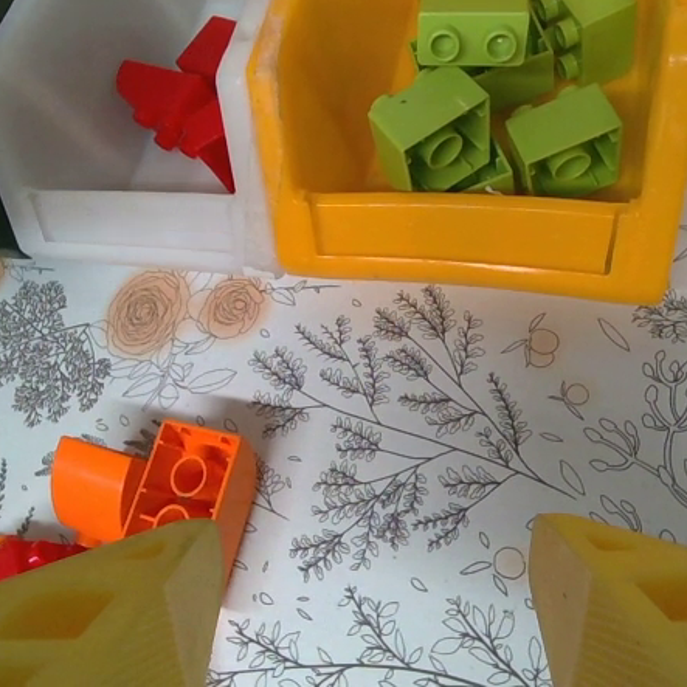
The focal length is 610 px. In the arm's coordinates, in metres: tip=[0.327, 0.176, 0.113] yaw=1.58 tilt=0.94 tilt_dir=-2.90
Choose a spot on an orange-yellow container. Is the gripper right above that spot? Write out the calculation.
Orange-yellow container: pixel (331, 50)
Going straight down, the gripper lands at: (478, 578)
Gap right in the picture ~ -0.023 m
Gap up in the picture ~ 0.159 m
Picture right, in the arm's axes = (cos(yaw), sin(yaw)) = (cos(1.58), sin(1.58)) = (-0.009, 1.000)
Picture up, in the arm's axes = (-sin(yaw), cos(yaw)) = (-1.000, -0.009)
Move = gap right * picture right + gap up * picture up = -0.023 * (-0.009, 1.000) + 0.159 * (-1.000, -0.009) = (-0.159, -0.024) m
Target = tip + move = (0.327, 0.176) + (-0.159, -0.024) = (0.168, 0.152) m
Length of the move = sqrt((-0.159)**2 + (-0.024)**2) = 0.161 m
Lined up (within 0.02 m)? 0.161 >= 0.02, so no
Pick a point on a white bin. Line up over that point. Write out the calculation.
White bin: pixel (56, 78)
Going straight down, the gripper lands at: (478, 578)
Gap right in the picture ~ -0.140 m
Gap up in the picture ~ 0.186 m
Picture right, in the arm's axes = (cos(yaw), sin(yaw)) = (cos(1.58), sin(1.58)) = (-0.009, 1.000)
Picture up, in the arm's axes = (-sin(yaw), cos(yaw)) = (-1.000, -0.009)
Move = gap right * picture right + gap up * picture up = -0.140 * (-0.009, 1.000) + 0.186 * (-1.000, -0.009) = (-0.185, -0.142) m
Target = tip + move = (0.327, 0.176) + (-0.185, -0.142) = (0.142, 0.034) m
Length of the move = sqrt((-0.185)**2 + (-0.142)**2) = 0.233 m
Lined up to begin with (within 0.02 m)? 0.233 >= 0.02, so no
